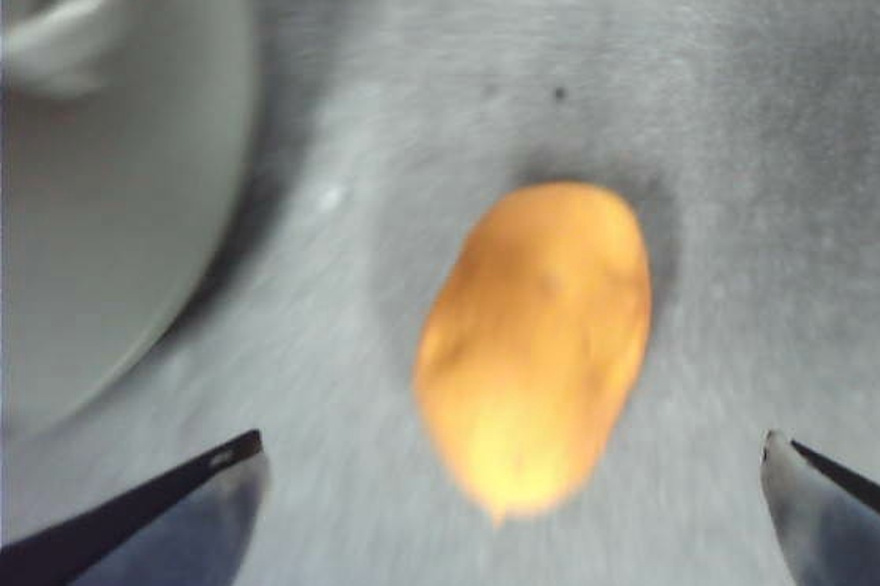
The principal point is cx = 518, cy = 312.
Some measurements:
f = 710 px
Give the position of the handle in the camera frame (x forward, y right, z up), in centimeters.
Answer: (14.1, -9.2, 5.2)
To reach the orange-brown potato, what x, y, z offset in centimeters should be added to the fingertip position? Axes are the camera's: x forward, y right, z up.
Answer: (5.1, 0.4, 2.0)
